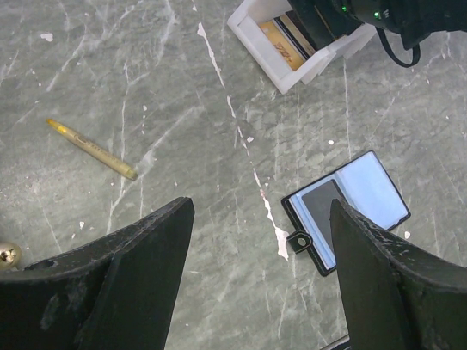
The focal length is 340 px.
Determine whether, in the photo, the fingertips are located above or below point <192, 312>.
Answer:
above
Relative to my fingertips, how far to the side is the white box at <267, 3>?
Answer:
left: 0.015 metres
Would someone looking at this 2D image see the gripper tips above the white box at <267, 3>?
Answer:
no
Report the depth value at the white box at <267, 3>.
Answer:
~0.435 metres
